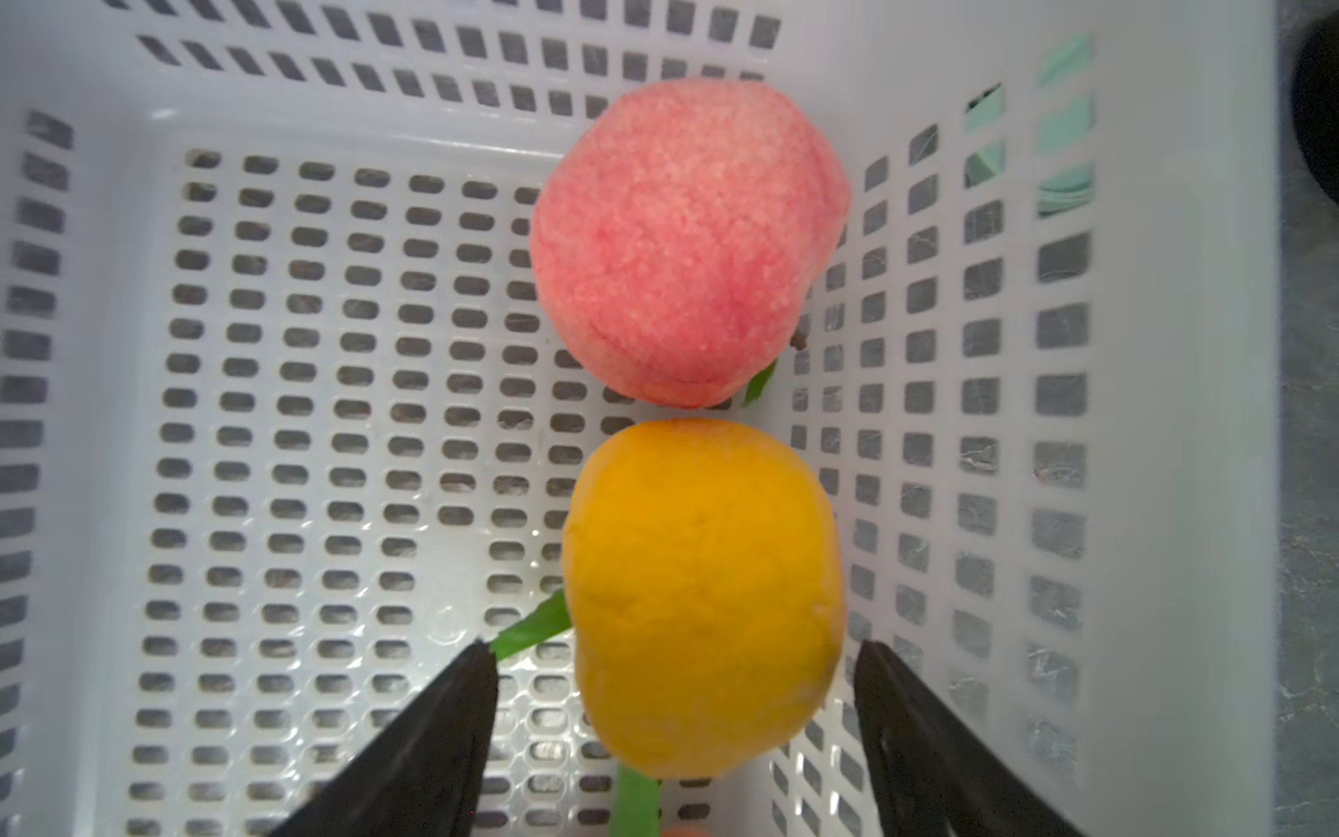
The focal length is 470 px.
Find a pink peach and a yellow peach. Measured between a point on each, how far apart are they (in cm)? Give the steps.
Pink peach: at (687, 240), depth ≈ 8.9 cm
Yellow peach: at (703, 601), depth ≈ 8.8 cm
Gap across the image ≈ 6.4 cm
Depth gap = 8.9 - 8.8 = 0.1 cm
Total distance = √(gap across the image² + depth gap²) = √(6.4² + 0.1²) = 6.4 cm
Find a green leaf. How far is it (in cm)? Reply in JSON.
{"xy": [533, 626], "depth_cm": 13.0}
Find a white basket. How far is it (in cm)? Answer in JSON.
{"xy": [1174, 363], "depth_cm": 6.4}
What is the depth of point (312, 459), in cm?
14.1
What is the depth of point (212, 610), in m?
0.138
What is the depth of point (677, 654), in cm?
8.8
